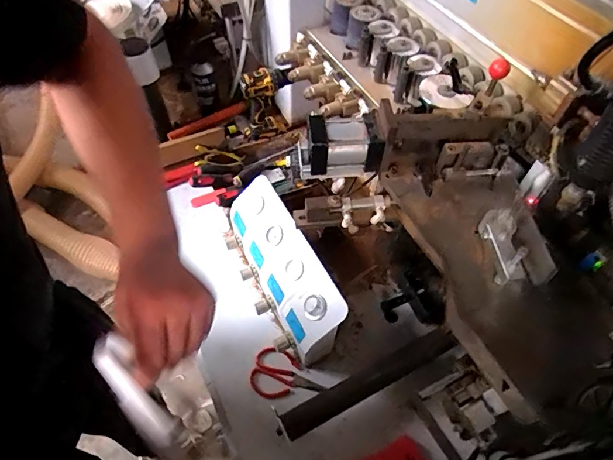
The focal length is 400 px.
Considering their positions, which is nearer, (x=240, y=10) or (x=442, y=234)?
(x=442, y=234)

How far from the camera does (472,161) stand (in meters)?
0.675

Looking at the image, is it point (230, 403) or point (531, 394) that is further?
point (230, 403)

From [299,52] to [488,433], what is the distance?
0.869 metres

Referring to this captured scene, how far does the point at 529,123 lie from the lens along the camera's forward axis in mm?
695

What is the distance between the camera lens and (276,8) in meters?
1.026

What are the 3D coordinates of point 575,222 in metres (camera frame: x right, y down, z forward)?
(0.406, -0.011, 0.610)

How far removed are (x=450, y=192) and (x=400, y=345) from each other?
351mm

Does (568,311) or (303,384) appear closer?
(568,311)

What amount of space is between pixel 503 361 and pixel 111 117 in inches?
21.90

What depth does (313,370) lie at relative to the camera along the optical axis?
2.715 feet

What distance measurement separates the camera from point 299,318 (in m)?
0.772

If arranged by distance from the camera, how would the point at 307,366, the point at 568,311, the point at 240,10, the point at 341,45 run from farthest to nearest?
the point at 240,10 → the point at 341,45 → the point at 307,366 → the point at 568,311

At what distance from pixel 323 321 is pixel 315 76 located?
0.557 metres

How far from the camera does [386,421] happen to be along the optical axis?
766 millimetres

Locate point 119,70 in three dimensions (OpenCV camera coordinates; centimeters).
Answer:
(-20.0, -17.1, 43.2)

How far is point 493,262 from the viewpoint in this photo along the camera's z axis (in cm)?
60.4

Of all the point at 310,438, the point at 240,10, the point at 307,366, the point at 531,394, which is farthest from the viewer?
the point at 240,10

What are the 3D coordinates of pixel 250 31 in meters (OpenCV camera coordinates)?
(-0.150, -0.531, 1.079)

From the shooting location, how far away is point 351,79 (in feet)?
2.896

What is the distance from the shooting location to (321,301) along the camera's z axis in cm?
75.1

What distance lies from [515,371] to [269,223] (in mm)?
525

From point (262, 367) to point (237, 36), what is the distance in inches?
35.94
